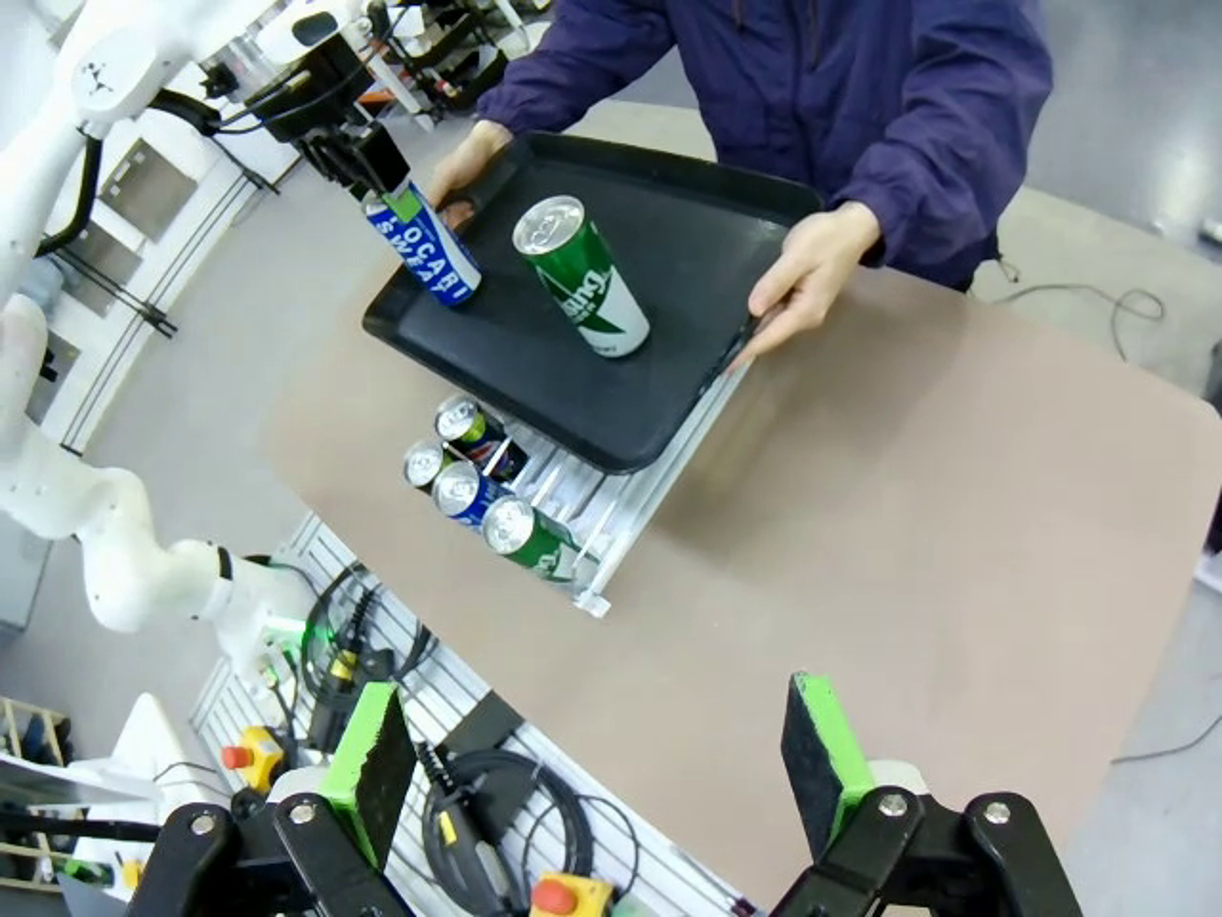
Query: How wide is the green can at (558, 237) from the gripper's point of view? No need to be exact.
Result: around 2 inches
